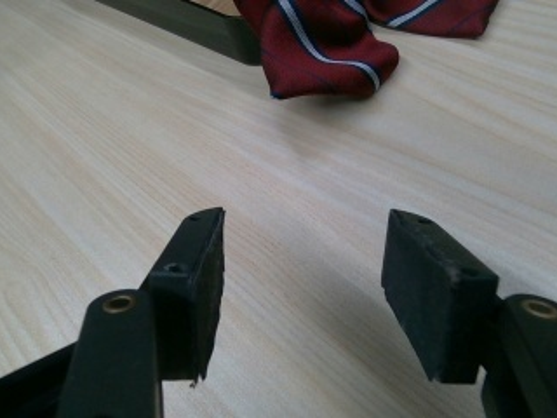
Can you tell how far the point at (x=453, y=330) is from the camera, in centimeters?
7.2 cm.
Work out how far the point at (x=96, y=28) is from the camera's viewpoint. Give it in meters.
0.241 m.
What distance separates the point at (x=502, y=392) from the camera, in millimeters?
65 mm.
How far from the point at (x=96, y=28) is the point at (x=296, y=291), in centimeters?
21.8 cm.
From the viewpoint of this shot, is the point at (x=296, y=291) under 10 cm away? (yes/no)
No.
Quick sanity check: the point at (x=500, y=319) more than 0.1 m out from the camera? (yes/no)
No.
